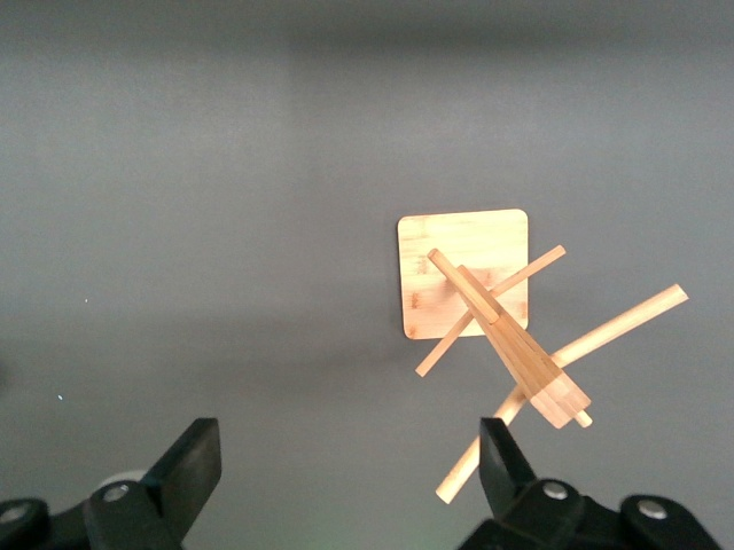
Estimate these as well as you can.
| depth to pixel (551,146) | 542 millimetres. |
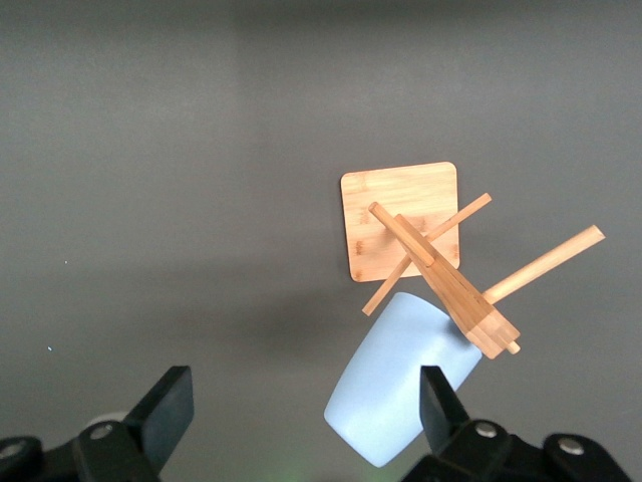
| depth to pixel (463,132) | 537 millimetres. |
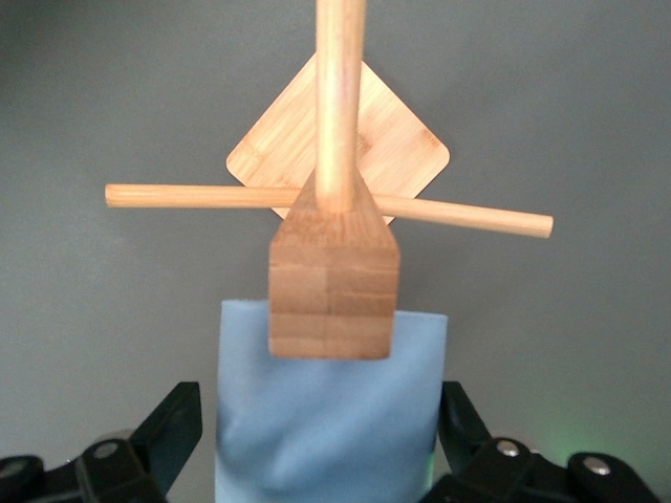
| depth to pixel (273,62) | 380 millimetres. |
